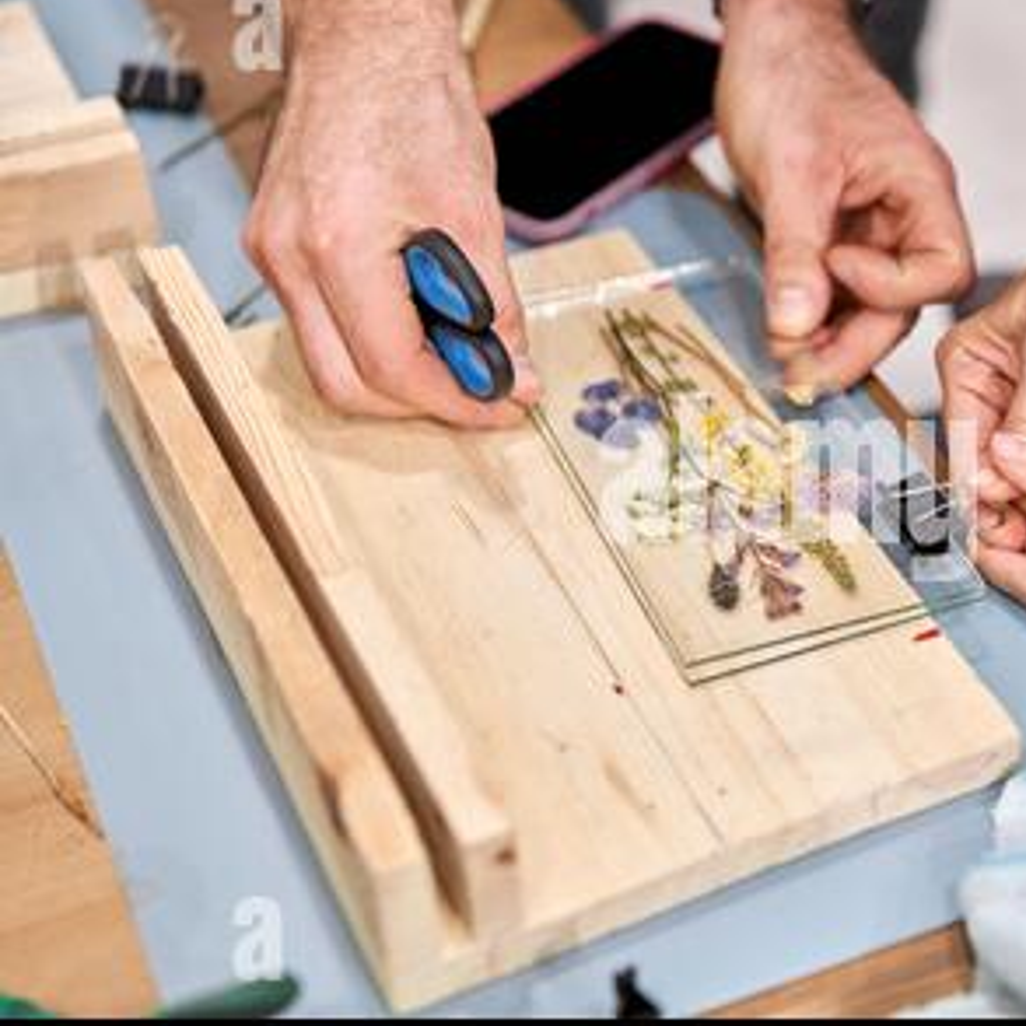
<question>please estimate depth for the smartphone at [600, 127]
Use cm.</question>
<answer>134.3 centimetres.</answer>
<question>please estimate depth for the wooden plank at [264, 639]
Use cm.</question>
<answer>99.9 centimetres.</answer>
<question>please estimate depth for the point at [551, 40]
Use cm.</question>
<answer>142.1 centimetres.</answer>
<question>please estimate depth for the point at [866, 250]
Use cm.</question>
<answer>125.1 centimetres.</answer>
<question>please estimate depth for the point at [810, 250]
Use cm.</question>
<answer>123.1 centimetres.</answer>
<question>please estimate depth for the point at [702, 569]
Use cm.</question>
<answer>108.5 centimetres.</answer>
